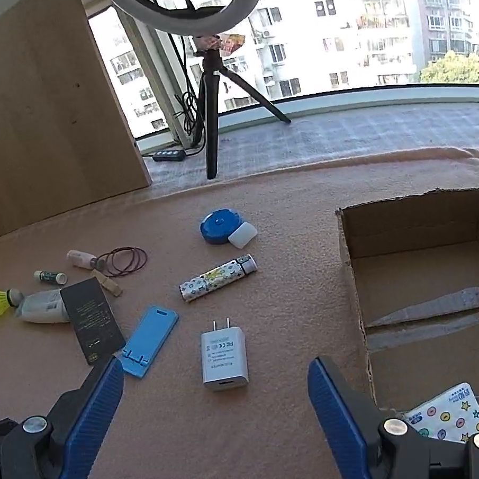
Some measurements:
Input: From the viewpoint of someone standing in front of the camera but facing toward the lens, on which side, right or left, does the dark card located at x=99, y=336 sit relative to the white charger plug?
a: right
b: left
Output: a: right
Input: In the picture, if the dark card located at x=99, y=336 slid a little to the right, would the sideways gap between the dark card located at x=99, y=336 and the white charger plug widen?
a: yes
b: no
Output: b: no
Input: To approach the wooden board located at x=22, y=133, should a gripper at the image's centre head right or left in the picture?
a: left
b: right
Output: a: left
